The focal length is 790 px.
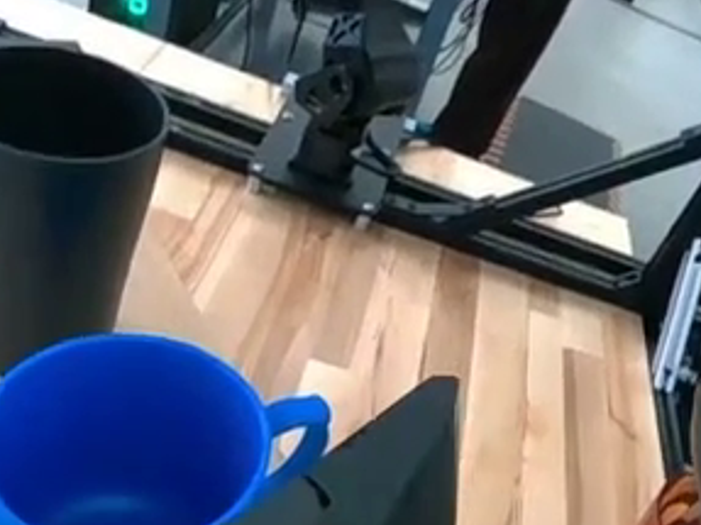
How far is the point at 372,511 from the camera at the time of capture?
0.226 feet

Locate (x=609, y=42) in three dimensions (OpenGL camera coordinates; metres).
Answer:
(1.360, 1.165, -4.017)

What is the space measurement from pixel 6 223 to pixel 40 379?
0.068 m

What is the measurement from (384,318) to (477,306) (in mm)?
100

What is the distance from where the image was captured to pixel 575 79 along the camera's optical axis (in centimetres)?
349.2

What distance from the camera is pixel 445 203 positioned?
79.9 centimetres

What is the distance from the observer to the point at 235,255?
70.1 centimetres

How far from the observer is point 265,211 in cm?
75.8

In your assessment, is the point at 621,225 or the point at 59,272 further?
the point at 621,225

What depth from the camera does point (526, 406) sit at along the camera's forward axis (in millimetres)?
655

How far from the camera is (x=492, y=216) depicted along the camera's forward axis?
77.9 cm

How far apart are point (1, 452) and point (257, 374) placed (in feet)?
1.110

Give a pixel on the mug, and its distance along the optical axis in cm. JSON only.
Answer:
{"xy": [125, 455], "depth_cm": 32.0}

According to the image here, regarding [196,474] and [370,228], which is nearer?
[196,474]

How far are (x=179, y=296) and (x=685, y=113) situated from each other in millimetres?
3675

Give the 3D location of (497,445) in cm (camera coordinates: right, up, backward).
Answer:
(11.6, -14.5, -61.3)

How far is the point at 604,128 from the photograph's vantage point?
3.208 metres

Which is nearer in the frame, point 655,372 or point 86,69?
point 86,69
